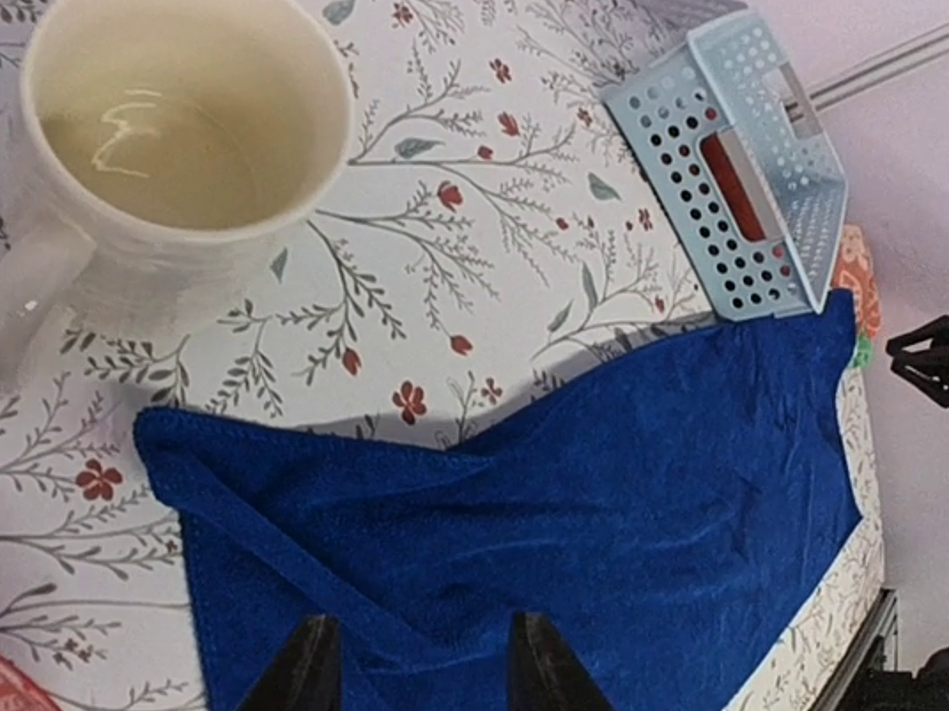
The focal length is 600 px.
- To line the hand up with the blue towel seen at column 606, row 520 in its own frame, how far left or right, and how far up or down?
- 0.097 meters right; 0.132 meters down
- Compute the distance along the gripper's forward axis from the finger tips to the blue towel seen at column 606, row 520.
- Approx. 0.168 meters
